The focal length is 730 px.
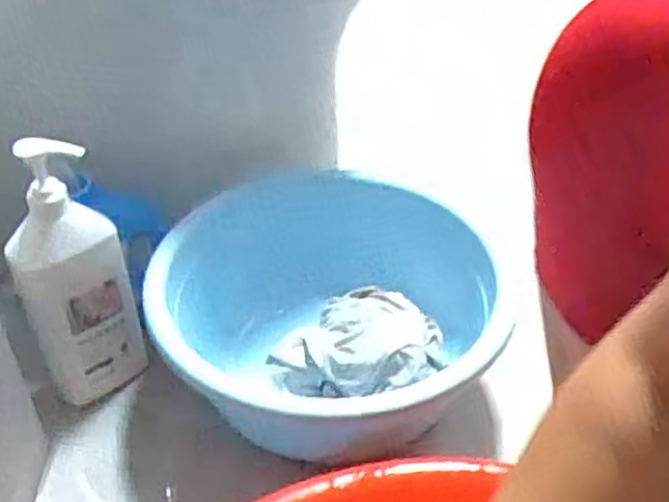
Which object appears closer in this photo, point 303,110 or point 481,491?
point 481,491

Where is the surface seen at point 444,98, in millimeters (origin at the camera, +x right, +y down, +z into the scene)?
(189, -263, 1270)

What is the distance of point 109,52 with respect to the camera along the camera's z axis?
849 millimetres

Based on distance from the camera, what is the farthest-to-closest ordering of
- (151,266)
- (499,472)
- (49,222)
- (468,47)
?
(468,47), (151,266), (49,222), (499,472)

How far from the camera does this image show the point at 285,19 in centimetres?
86.6

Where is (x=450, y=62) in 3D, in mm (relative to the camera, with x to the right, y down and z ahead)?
(191, -309, 1211)

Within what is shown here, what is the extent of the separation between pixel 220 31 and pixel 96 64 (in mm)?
155

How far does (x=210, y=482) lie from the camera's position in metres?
0.68

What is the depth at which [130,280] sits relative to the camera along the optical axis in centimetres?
74.2

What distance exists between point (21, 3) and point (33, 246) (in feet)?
0.85

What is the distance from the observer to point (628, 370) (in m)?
0.32

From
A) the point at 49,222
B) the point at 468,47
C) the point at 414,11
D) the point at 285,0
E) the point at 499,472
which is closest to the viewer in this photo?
the point at 499,472

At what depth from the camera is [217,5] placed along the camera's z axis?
0.79 metres

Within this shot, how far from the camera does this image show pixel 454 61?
1221 millimetres

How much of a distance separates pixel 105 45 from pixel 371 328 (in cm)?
44.8

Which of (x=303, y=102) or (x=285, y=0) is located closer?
(x=285, y=0)

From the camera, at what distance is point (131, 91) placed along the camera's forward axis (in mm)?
940

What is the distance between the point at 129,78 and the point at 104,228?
0.28 meters

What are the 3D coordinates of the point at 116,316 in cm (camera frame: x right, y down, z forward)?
(-22.3, 6.7, 74.4)

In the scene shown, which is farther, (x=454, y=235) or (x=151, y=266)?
(x=454, y=235)

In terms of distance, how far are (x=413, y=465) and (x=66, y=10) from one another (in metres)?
0.56

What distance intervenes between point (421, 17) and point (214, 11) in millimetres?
378

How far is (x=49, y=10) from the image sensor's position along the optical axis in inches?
29.47
